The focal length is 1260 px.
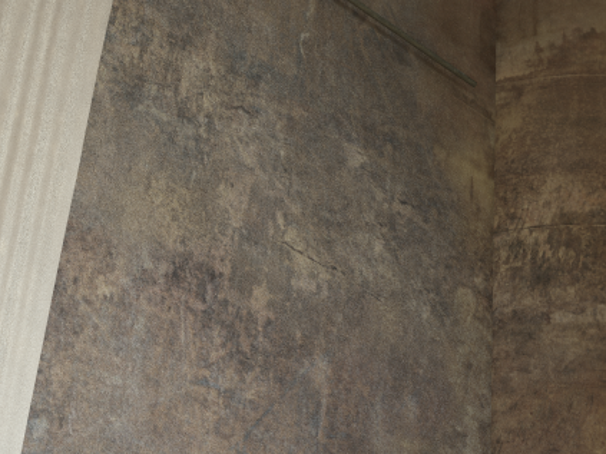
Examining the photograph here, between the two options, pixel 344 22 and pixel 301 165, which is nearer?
pixel 301 165

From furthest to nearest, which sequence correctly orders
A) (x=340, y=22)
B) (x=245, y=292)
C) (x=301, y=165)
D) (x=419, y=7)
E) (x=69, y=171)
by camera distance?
(x=419, y=7), (x=340, y=22), (x=301, y=165), (x=245, y=292), (x=69, y=171)

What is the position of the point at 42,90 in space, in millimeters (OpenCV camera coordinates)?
(-1618, -833, 7935)

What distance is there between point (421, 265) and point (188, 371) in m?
2.68

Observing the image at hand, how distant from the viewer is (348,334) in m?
9.16

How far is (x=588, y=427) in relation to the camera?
31.5 feet

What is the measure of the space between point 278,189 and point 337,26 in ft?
6.17

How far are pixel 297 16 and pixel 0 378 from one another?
442cm

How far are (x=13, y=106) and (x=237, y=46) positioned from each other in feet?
7.51

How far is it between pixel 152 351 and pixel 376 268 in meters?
2.35

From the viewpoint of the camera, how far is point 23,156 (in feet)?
25.1

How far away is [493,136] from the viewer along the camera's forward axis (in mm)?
11403

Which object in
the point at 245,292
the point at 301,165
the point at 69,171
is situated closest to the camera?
the point at 69,171

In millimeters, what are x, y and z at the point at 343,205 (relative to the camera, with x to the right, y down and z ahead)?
(305, -155, 9682)

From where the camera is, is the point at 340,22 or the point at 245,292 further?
the point at 340,22

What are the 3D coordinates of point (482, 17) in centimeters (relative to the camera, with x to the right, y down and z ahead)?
(166, -192, 1202)

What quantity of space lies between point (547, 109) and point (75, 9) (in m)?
4.72

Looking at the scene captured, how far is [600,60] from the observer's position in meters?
11.6

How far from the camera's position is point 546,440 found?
9.60 metres

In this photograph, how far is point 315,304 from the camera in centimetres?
906

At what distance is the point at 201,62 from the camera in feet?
30.4

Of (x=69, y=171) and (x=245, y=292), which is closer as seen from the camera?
(x=69, y=171)

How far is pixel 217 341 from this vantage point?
27.2ft
